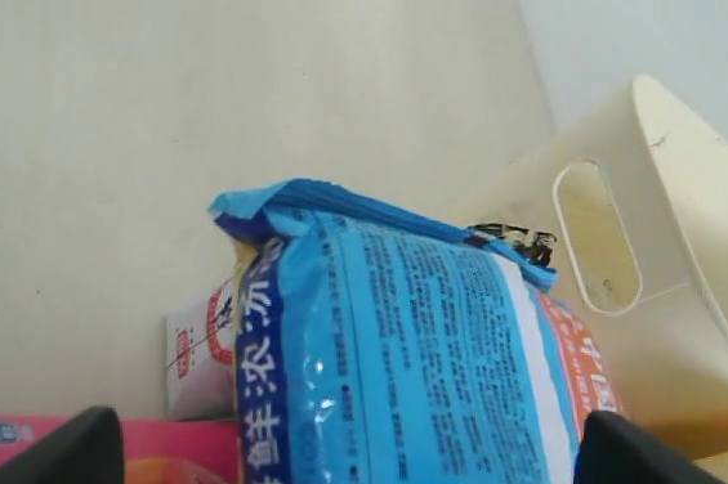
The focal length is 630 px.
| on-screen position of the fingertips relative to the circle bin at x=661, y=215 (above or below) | below |
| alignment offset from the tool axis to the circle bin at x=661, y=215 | right: 13.3 cm and up: 0.2 cm |
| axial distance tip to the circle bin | 17.0 cm |
